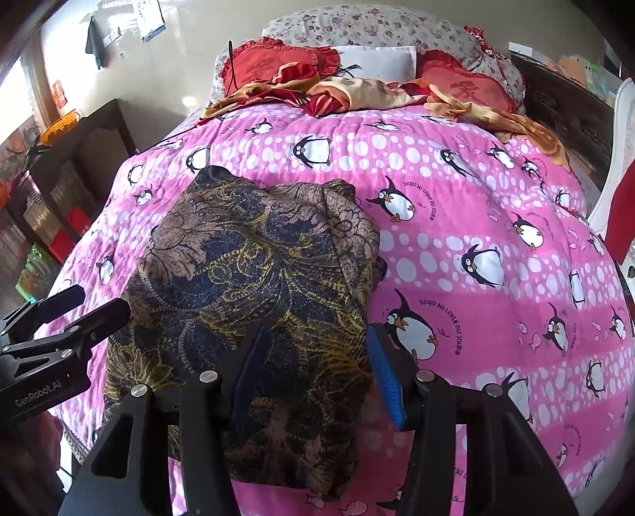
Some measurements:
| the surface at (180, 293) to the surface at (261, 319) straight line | 0.07 meters. |
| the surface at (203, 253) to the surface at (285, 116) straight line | 0.29 meters. |
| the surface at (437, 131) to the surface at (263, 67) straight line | 0.66 meters. |
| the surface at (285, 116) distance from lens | 0.35 meters. |
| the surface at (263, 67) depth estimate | 0.60 meters. |
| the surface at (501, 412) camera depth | 0.05 meters. |
